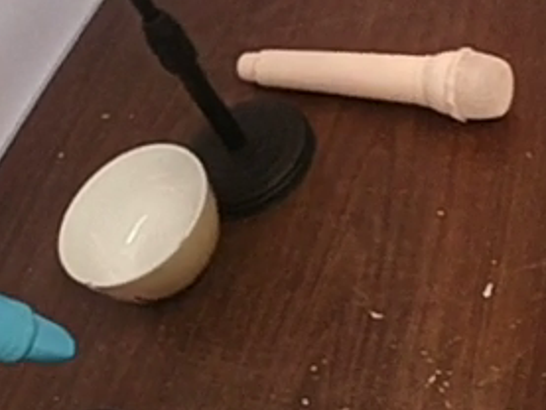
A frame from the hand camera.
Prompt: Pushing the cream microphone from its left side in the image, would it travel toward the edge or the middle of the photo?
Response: The edge.

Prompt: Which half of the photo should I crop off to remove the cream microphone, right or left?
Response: Right.

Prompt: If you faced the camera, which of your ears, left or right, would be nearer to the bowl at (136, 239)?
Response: Right.

